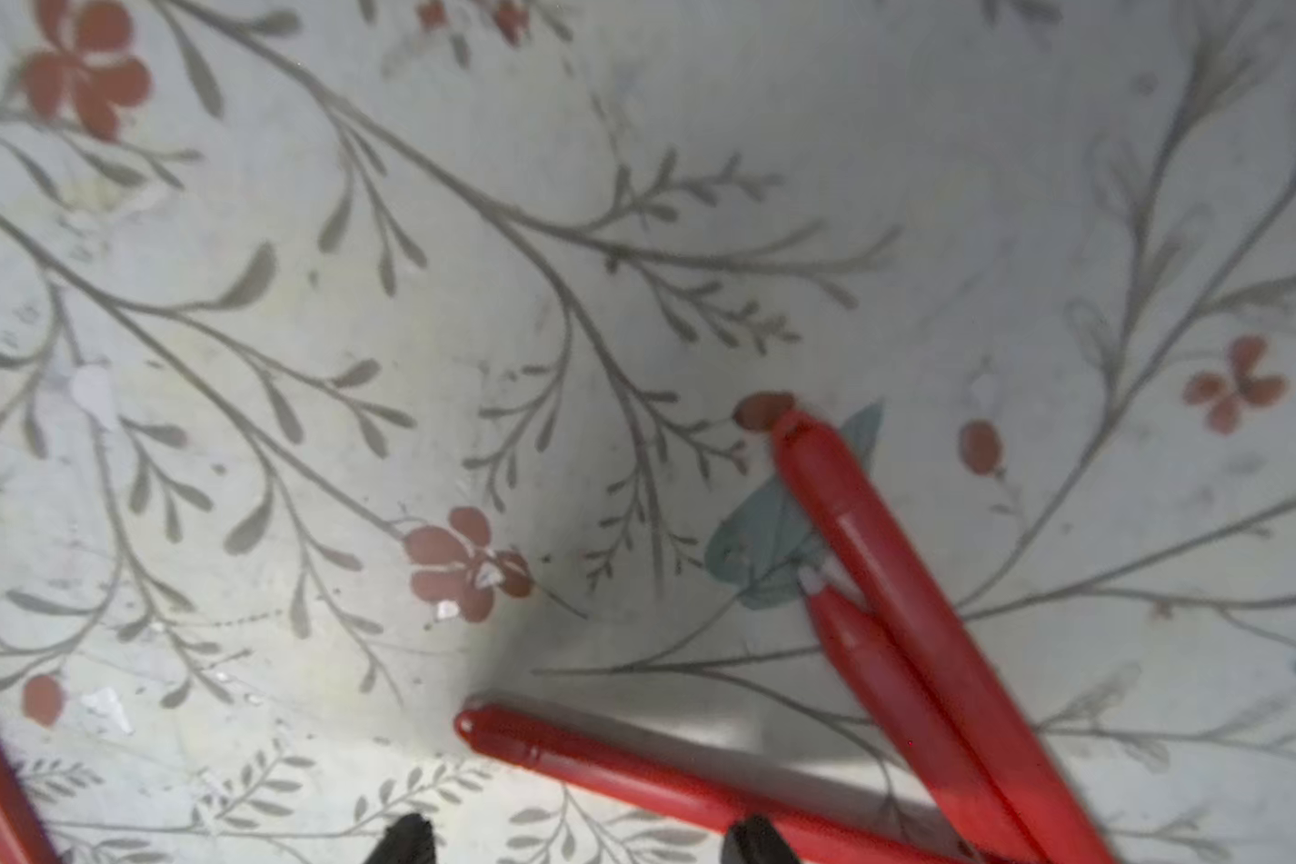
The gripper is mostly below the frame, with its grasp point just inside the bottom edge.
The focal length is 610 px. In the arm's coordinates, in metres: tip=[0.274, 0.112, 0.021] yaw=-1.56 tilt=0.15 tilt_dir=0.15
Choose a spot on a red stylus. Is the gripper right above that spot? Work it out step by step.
Red stylus: at (830, 487)
Going straight down, the gripper lands at: (594, 794)
Offset right in the picture ≈ 0.032 m
Offset up in the picture ≈ 0.054 m
Picture right, in the arm's axes = (cos(yaw), sin(yaw)) = (cos(-1.56), sin(-1.56)) = (0.011, -1.000)
Picture up, in the arm's axes = (-sin(yaw), cos(yaw)) = (1.000, 0.011)
Move = offset right * picture right + offset up * picture up = 0.032 * (0.011, -1.000) + 0.054 * (1.000, 0.011) = (0.054, -0.031) m
Target = tip + move = (0.274, 0.112) + (0.054, -0.031) = (0.328, 0.081) m
Distance to move = sqrt(0.054^2 + (-0.031)^2) = 0.062 m
Lined up (within 0.02 m)? 0.062 >= 0.02, so no
